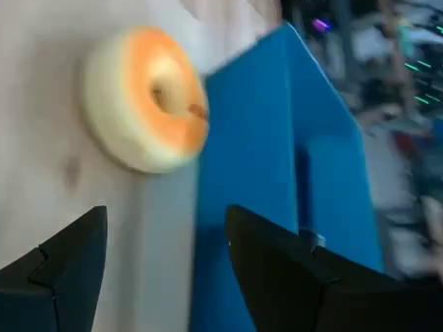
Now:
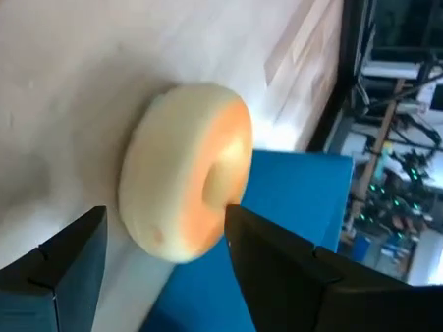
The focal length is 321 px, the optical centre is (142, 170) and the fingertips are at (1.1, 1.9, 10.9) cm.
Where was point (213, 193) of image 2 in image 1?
[171, 104]
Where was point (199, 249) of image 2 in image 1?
[183, 147]
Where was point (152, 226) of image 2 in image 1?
[123, 139]
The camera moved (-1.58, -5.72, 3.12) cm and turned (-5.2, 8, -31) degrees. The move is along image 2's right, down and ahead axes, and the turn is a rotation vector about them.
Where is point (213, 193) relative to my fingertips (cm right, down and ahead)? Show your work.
In image 1: (171, 104)
Lens distortion: small
Corrected for the turn = (171, 104) rotated by (5.2, -8, 31) degrees = (166, 88)
Disparity in y = 88 − 193 = -105 px
Pixels from centre = 88 − 170 = -82 px
Depth = (focal length × move down − pixels from centre × move ahead) ÷ disparity = (321 × (-5.72) − (-82) × 3.12) ÷ (-105) = (-1836.12 − (-255.84)) ÷ (-105) = -1580.28 ÷ (-105) = 15.1 cm
Right of the camera = (x − centre x) × depth ÷ focal length = (213 − 142) × 15.1 ÷ 321 = 3.3 cm
Down from the camera = (y − centre y) × depth ÷ focal length = (193 − 170) × 15.1 ÷ 321 = 1.1 cm
Offset = (right, down, depth) − fingertips = (3.3, 1.1, 15.1) − (1.1, 1.9, 10.9) = (2.2, -0.8, 4.2) cm
Between the fingers? no
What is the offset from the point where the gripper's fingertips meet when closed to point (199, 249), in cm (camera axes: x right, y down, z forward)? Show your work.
In image 1: (183, 147)
Lens distortion: small
Corrected for the turn = (183, 147) rotated by (5.2, -8, 31) degrees = (154, 132)
Disparity in y = 132 − 249 = -117 px
Pixels from centre = 132 − 170 = -38 px
Depth = (focal length × move down − pixels from centre × move ahead) ÷ disparity = (321 × (-5.72) − (-38) × 3.12) ÷ (-117) = (-1836.12 − (-118.56)) ÷ (-117) = -1717.56 ÷ (-117) = 14.7 cm
Right of the camera = (x − centre x) × depth ÷ focal length = (199 − 142) × 14.7 ÷ 321 = 2.6 cm
Down from the camera = (y − centre y) × depth ÷ focal length = (249 − 170) × 14.7 ÷ 321 = 3.6 cm
Offset = (right, down, depth) − fingertips = (2.6, 3.6, 14.7) − (1.1, 1.9, 10.9) = (1.5, 1.7, 3.8) cm
Between the fingers? no
